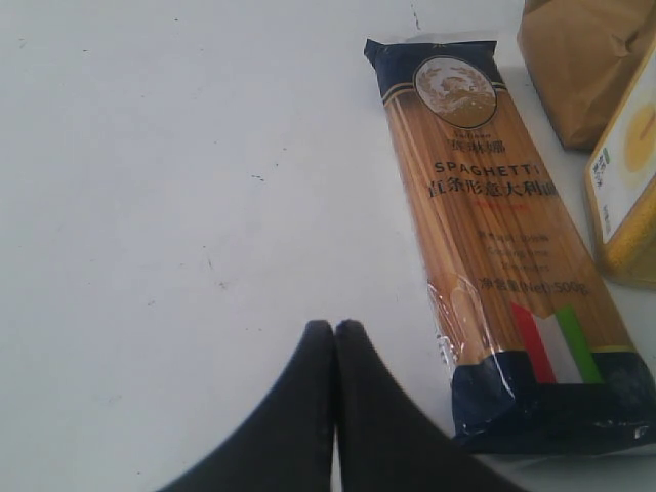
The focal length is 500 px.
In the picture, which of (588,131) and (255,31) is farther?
(255,31)

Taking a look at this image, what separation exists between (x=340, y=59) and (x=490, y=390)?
31.7cm

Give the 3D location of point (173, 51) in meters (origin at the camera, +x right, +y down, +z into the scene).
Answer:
(-0.126, -0.142, 0.420)

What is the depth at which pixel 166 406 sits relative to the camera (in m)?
0.226

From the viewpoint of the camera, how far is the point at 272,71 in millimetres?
402

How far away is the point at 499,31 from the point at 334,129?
0.643ft

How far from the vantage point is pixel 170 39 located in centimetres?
43.2

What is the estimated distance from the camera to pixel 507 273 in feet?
0.646

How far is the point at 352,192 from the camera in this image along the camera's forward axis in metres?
0.313

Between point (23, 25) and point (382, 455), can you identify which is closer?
point (382, 455)

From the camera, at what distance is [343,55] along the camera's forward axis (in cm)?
41.7

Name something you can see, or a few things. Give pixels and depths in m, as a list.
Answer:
- yellow-grain bottle [630,195]: 0.229 m
- spaghetti packet [493,256]: 0.205 m

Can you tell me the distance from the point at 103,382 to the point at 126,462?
40 millimetres

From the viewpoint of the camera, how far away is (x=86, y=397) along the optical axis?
230 mm

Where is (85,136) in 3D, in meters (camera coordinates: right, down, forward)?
(-0.164, -0.059, 0.348)

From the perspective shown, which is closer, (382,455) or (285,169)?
(382,455)

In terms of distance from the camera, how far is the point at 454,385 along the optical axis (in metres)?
0.167
